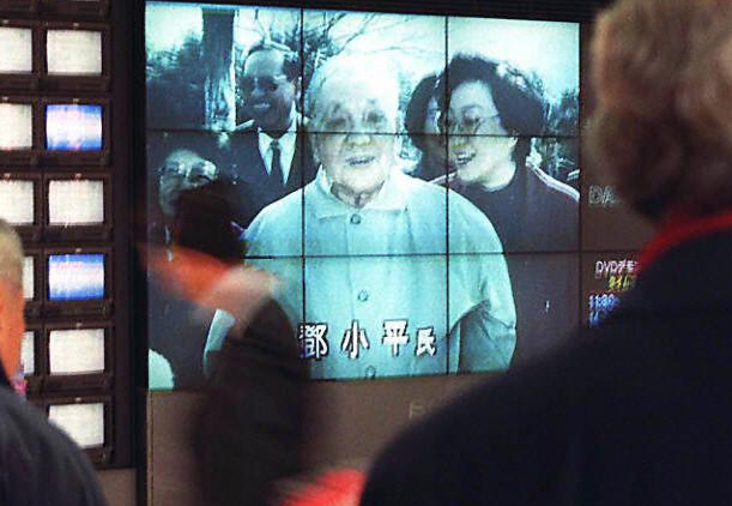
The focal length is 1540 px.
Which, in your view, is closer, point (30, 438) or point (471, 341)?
point (30, 438)

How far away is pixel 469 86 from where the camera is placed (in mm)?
8687

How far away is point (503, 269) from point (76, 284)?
243cm

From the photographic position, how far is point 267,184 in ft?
26.9

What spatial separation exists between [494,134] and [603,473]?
7.90 meters

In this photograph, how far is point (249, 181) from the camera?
26.8 ft

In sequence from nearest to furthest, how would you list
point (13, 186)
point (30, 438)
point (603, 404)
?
point (603, 404), point (30, 438), point (13, 186)

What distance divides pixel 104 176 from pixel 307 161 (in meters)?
1.07

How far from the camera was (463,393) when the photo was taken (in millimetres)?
976

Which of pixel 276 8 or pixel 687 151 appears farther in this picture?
pixel 276 8

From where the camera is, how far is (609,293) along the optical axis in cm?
915

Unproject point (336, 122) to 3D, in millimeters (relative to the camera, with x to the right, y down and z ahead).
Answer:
(-161, -699, 8324)

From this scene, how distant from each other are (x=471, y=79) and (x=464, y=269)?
1.07 m

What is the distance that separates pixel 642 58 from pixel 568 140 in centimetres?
814

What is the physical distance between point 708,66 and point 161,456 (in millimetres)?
7358

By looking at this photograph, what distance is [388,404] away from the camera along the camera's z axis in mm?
8566

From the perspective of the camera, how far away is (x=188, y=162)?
8025 mm

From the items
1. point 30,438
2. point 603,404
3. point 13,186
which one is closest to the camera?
point 603,404

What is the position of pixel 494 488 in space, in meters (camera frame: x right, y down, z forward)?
(0.08, 0.14, 0.93)

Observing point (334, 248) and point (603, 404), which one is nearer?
point (603, 404)

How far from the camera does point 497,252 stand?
28.9 feet

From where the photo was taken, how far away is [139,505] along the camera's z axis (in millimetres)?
8203

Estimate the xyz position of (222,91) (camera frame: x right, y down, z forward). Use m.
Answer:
(-0.75, -0.84, 8.08)
